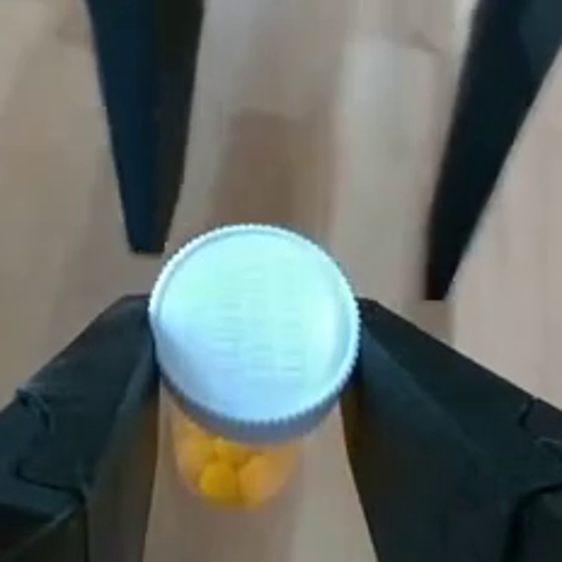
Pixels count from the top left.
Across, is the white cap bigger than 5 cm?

no

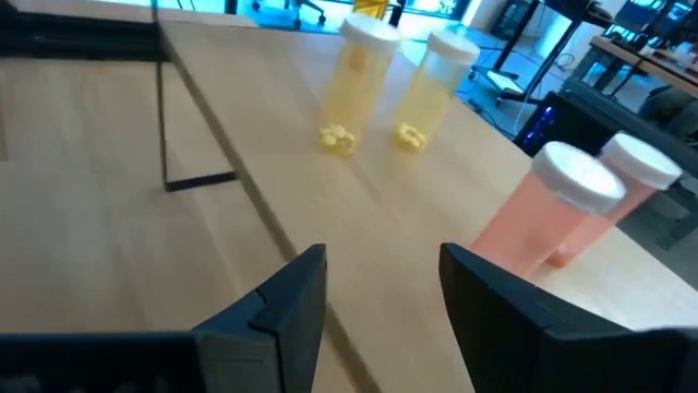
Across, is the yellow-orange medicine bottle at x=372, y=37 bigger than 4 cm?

no

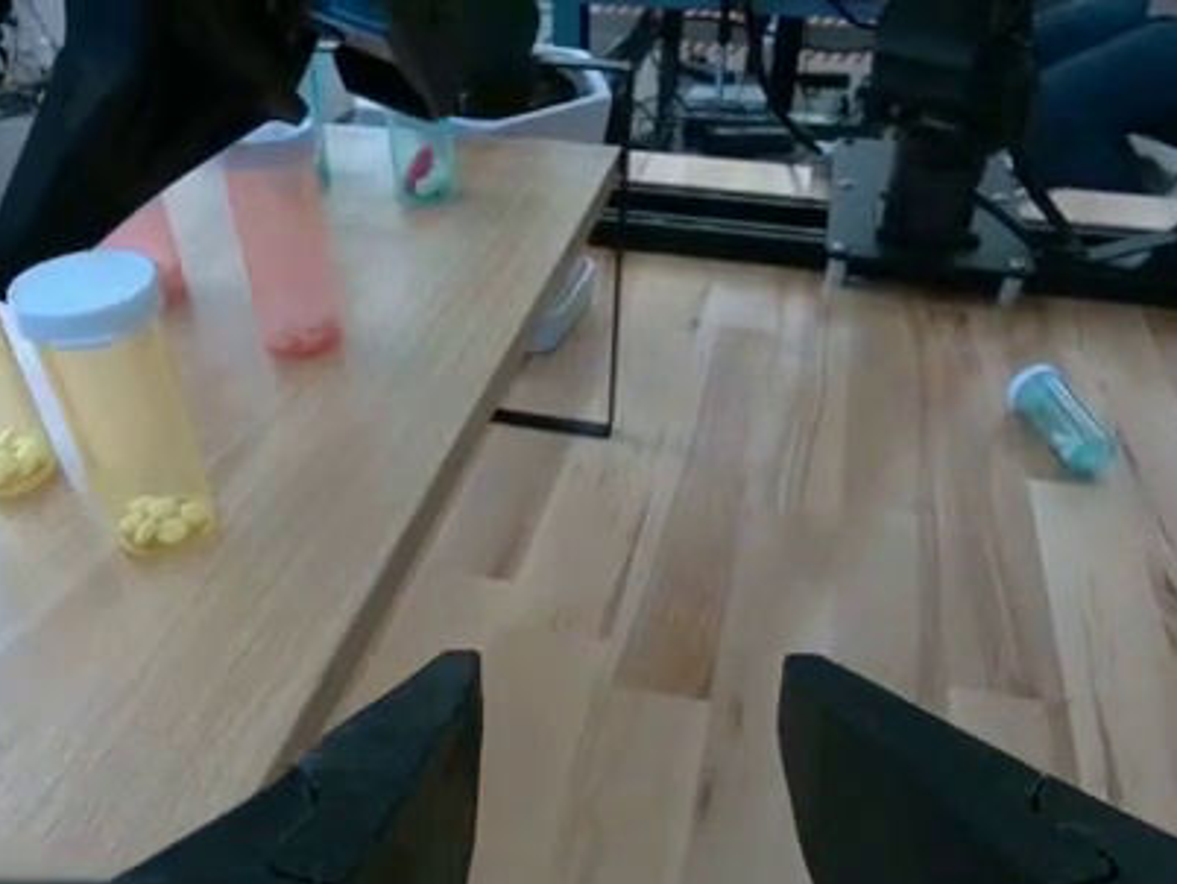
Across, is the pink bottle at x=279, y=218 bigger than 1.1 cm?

yes

